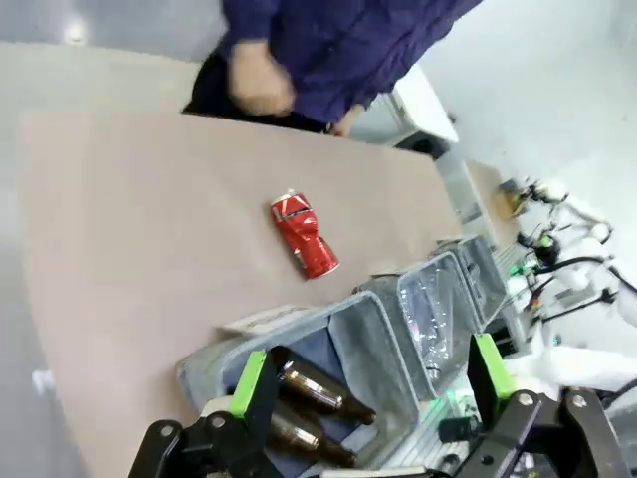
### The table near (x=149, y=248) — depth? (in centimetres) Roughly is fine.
Roughly 37 centimetres.

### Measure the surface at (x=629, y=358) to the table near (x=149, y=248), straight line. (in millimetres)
1137 millimetres or so.

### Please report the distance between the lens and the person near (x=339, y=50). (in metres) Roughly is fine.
The camera is 0.59 metres from the person near (x=339, y=50).

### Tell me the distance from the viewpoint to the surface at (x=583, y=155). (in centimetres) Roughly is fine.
290 centimetres from the camera.

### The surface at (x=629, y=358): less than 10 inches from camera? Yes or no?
no

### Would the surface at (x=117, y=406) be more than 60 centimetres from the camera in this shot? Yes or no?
no

